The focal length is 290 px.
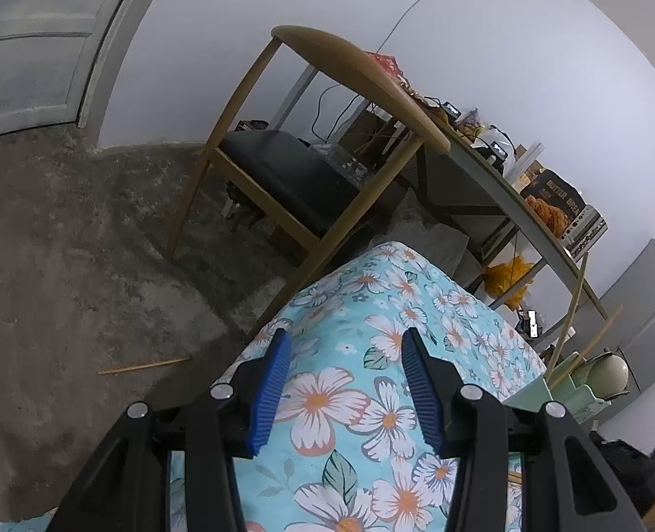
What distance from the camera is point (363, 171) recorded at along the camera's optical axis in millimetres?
1116

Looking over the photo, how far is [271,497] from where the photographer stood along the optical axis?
0.12 metres

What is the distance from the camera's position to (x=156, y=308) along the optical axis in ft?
2.14

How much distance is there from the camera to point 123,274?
0.65 meters

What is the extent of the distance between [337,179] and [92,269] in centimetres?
72.5

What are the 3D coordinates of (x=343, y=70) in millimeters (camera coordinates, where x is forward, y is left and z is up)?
(367, -20, 292)

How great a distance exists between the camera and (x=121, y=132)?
904 mm

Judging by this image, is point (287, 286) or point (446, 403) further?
point (287, 286)

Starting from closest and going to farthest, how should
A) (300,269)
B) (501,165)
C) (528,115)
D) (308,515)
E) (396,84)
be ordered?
(308,515), (396,84), (300,269), (501,165), (528,115)

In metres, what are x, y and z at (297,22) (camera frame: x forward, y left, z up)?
(1.103, 0.176, 1.233)

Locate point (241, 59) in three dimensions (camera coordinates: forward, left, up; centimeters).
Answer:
(109.5, 42.3, 97.2)

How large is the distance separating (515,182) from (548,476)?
4.123 feet

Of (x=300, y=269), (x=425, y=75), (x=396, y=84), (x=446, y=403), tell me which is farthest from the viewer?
(x=425, y=75)

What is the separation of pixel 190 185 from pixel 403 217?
0.78 meters

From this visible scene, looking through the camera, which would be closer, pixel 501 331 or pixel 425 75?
pixel 501 331

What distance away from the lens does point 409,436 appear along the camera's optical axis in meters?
0.20

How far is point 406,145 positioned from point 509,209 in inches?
15.29

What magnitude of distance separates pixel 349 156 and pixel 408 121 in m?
0.79

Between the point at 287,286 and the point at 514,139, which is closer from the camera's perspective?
the point at 287,286

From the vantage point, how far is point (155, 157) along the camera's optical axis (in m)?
1.04

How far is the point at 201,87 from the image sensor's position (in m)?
1.07

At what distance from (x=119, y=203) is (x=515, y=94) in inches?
88.37

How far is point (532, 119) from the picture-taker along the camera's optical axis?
4.643ft
